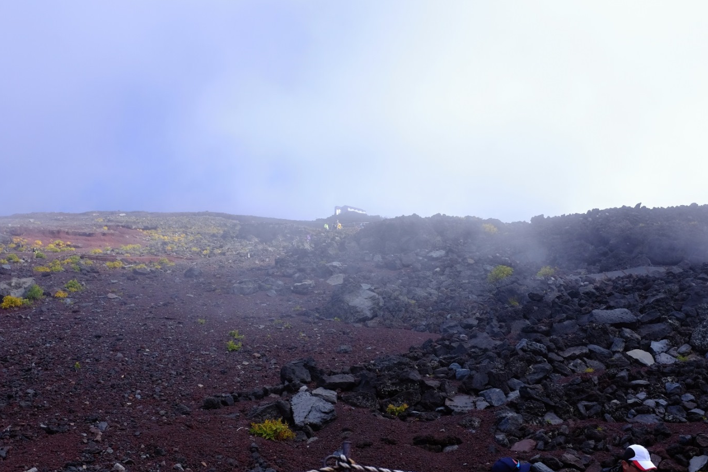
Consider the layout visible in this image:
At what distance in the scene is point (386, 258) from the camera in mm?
24918

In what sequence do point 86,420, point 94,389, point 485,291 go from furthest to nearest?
1. point 485,291
2. point 94,389
3. point 86,420

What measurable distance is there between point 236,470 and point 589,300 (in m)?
10.7

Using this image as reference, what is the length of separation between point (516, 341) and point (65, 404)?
9174 millimetres

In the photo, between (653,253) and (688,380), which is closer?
(688,380)

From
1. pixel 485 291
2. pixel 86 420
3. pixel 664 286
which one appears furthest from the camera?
pixel 485 291

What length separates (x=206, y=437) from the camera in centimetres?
719

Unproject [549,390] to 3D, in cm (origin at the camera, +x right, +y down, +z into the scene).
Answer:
(315, 251, 878)

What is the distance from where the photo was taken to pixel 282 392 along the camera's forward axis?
9.40m

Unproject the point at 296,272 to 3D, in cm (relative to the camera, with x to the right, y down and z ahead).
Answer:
(-253, 161, 2278)

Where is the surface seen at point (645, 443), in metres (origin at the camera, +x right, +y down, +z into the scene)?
(3.68, 2.63, 6.95)

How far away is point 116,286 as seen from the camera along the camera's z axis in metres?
18.7

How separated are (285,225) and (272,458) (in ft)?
133

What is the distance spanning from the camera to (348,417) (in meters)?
8.40

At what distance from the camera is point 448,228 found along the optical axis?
2824 centimetres

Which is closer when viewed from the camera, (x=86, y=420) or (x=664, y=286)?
(x=86, y=420)

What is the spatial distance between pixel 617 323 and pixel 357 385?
6.13 metres

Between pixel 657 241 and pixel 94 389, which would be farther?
pixel 657 241

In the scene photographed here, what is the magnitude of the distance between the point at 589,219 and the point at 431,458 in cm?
2196

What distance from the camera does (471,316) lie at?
50.4 ft

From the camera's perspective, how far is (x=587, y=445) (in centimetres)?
702

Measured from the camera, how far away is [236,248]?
111 feet

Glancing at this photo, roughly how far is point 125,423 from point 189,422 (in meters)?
0.93
